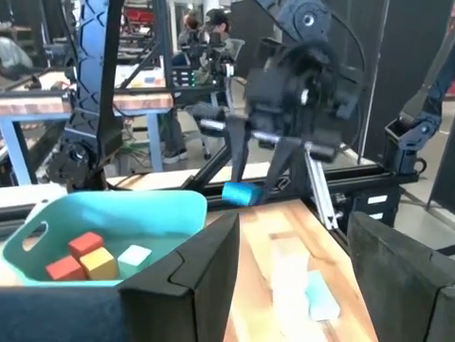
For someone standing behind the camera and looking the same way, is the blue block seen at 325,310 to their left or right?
right
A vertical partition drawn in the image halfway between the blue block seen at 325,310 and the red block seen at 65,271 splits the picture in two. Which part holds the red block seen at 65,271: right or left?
left
